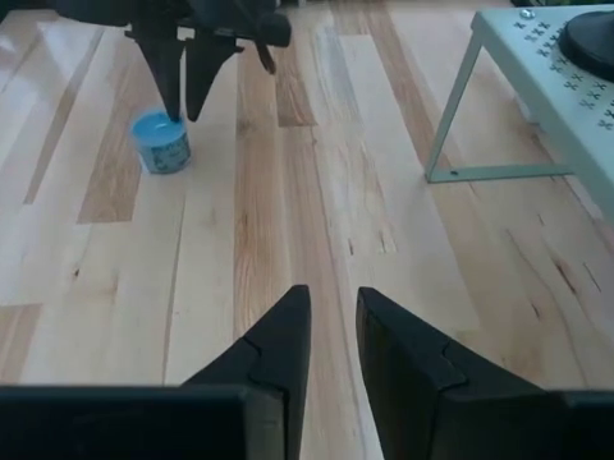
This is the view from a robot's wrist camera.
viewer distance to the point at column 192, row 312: 294 mm
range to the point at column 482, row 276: 322 mm
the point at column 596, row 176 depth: 180 mm
